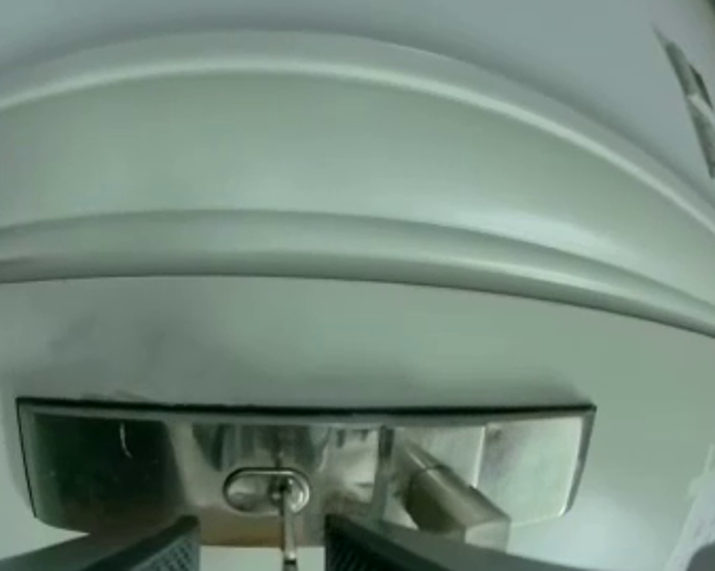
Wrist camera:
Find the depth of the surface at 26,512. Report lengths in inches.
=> 2.9 in
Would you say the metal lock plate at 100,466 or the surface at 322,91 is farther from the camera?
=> The surface at 322,91
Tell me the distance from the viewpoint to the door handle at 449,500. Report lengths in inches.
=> 4.1 in
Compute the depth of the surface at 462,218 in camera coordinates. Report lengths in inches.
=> 6.1 in
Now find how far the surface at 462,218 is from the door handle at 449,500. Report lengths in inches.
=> 4.7 in
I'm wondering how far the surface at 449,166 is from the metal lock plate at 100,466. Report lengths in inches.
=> 7.7 in
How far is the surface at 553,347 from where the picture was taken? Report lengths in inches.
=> 6.7 in
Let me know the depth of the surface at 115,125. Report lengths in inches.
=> 4.5 in
